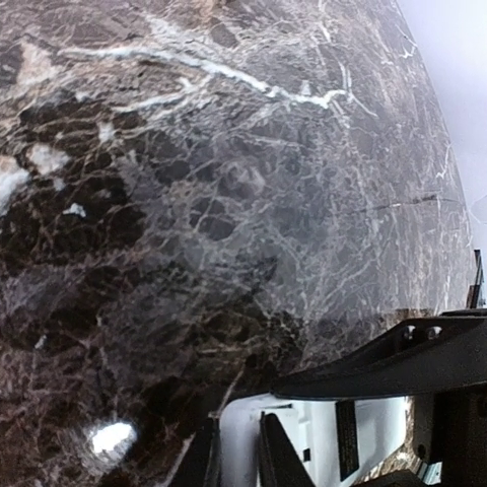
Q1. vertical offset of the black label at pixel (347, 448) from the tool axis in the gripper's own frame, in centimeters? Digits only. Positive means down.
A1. 4.4

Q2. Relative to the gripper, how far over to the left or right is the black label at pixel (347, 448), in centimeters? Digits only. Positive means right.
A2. 4.7

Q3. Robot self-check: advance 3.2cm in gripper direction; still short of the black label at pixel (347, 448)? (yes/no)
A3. no

